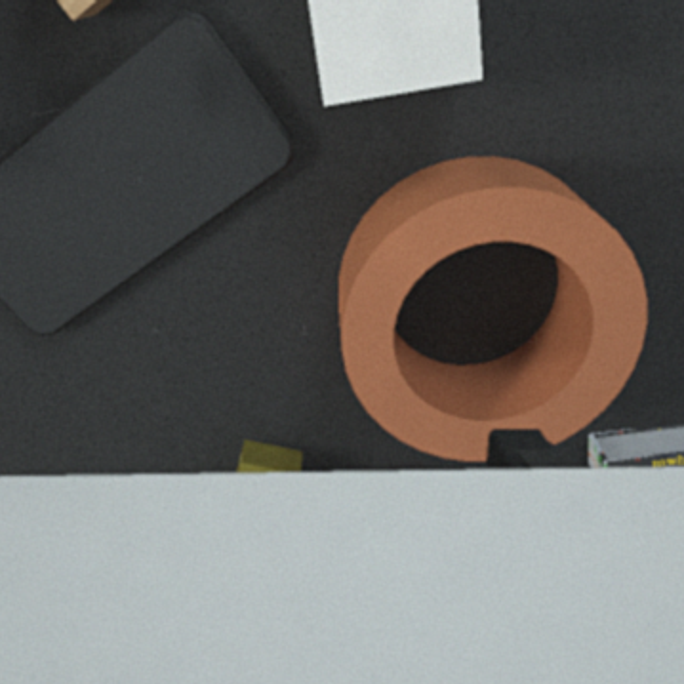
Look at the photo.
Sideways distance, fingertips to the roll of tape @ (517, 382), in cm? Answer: 11.1 centimetres to the right.
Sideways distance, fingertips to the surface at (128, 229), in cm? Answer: 5.2 centimetres to the left.
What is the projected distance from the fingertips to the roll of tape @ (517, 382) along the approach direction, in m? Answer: About 0.176 metres.
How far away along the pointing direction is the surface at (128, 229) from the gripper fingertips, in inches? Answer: About 7.6 inches.
